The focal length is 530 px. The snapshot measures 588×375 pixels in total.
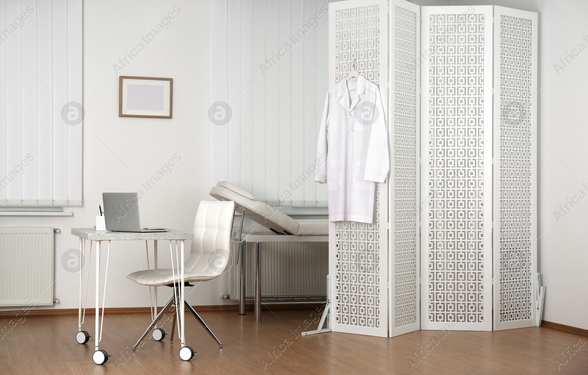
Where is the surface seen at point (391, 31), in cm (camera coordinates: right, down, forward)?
(70, -112, 381)

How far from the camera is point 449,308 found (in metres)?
4.01

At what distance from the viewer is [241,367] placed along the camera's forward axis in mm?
3039

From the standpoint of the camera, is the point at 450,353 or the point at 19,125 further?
the point at 19,125

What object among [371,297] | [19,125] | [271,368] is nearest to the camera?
[271,368]

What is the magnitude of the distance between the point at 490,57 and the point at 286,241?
228 cm

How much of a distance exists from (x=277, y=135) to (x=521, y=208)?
7.51 feet

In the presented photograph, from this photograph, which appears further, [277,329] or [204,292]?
[204,292]

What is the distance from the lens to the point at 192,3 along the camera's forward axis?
16.5 ft

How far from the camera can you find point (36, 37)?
4676 mm

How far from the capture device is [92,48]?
15.7ft

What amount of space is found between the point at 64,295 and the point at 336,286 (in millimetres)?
2466

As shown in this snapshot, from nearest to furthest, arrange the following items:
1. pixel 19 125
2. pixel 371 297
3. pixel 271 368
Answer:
1. pixel 271 368
2. pixel 371 297
3. pixel 19 125

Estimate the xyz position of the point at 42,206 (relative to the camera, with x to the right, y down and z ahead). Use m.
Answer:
(-2.21, 0.16, 4.68)

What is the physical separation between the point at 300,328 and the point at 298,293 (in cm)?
100

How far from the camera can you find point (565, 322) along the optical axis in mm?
4039

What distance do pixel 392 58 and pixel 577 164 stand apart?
1.61 metres

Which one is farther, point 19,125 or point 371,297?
point 19,125

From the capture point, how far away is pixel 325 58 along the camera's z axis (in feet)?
17.4

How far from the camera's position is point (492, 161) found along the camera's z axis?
4043 millimetres

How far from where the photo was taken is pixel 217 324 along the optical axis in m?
4.34

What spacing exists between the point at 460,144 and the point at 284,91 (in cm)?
189

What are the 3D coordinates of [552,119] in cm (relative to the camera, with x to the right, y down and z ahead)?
(203, -54, 420)
